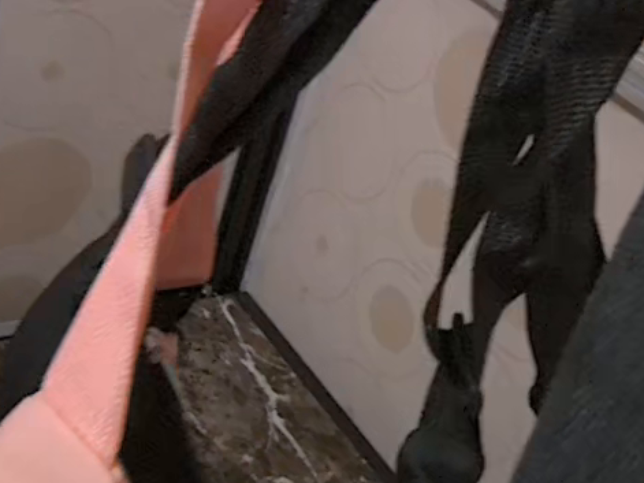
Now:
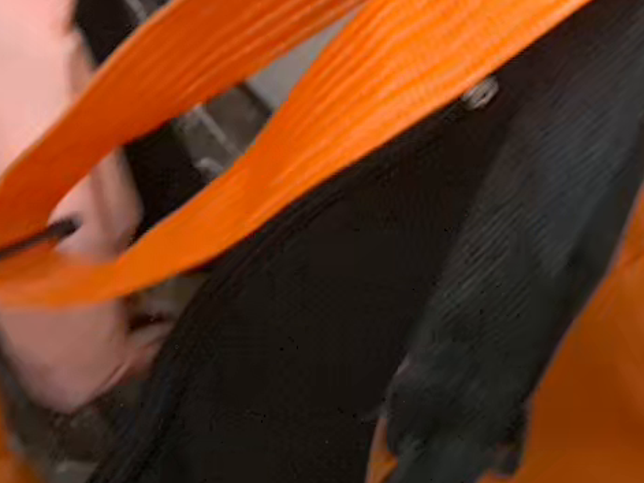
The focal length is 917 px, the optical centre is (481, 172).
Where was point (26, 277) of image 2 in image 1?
out of view
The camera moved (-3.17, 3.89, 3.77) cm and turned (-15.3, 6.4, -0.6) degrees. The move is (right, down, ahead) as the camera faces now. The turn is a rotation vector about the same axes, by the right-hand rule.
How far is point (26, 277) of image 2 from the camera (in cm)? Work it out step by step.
In image 1: out of view, so can't triangulate
Depth ≈ 19.7 cm
